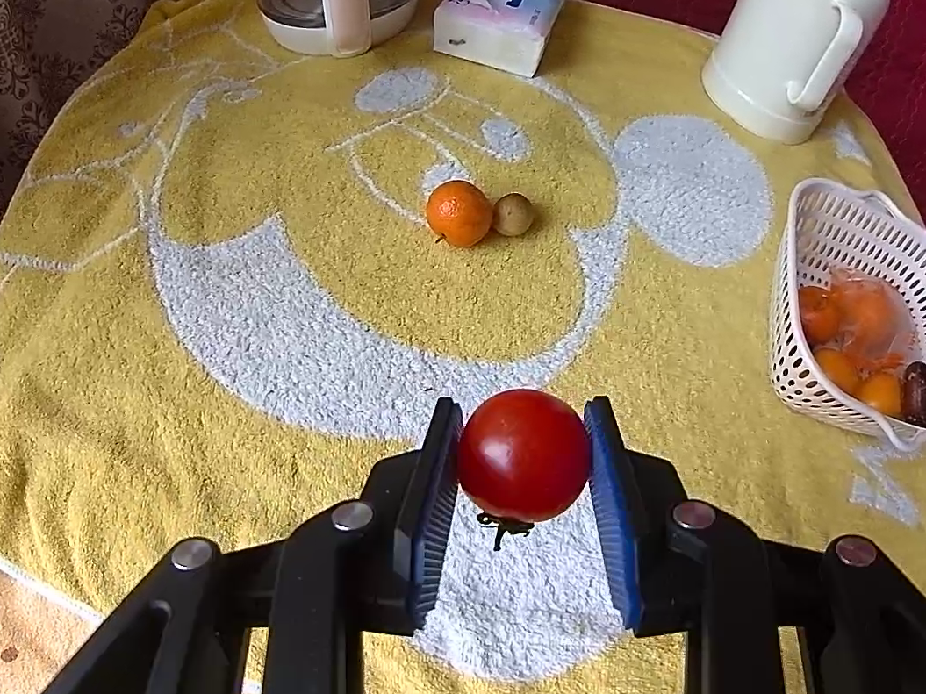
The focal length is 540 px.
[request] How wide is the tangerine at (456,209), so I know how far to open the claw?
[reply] 1.5 inches
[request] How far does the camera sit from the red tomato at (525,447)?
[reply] 4.1 inches
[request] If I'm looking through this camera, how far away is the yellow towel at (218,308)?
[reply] 10.8 inches
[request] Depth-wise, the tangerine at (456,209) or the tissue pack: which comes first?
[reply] the tangerine
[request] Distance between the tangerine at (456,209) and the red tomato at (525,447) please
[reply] 8.4 inches
